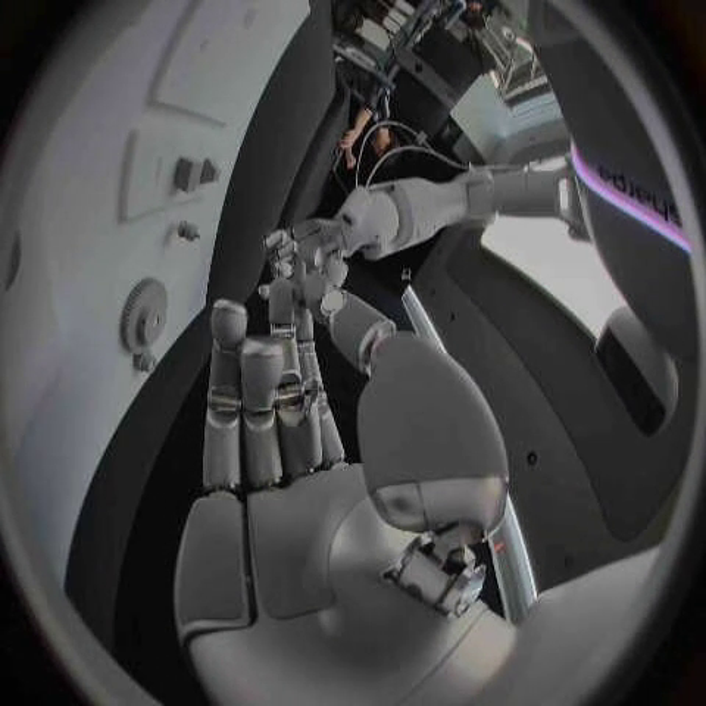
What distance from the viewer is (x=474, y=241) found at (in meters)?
1.82

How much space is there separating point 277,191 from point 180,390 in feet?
1.45

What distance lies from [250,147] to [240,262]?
0.24 metres

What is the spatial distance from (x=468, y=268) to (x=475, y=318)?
0.51 m

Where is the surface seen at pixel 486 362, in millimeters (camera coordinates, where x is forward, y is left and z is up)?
(1480, -1210, -74)

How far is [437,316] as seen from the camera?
7.121 feet

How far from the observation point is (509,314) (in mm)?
1343

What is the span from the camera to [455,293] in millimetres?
1979

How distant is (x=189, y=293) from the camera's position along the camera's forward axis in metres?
0.22

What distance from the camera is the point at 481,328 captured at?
158.6 cm

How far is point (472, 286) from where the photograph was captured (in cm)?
176.3

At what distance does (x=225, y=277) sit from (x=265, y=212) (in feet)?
0.60

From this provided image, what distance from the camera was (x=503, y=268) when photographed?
1.45 metres

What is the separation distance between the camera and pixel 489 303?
1550 millimetres

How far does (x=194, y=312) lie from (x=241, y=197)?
0.17 metres

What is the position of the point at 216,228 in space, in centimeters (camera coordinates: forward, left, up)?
(22.6, 18.9, 14.3)

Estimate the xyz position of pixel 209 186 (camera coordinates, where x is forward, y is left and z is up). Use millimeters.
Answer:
(160, 157, 151)
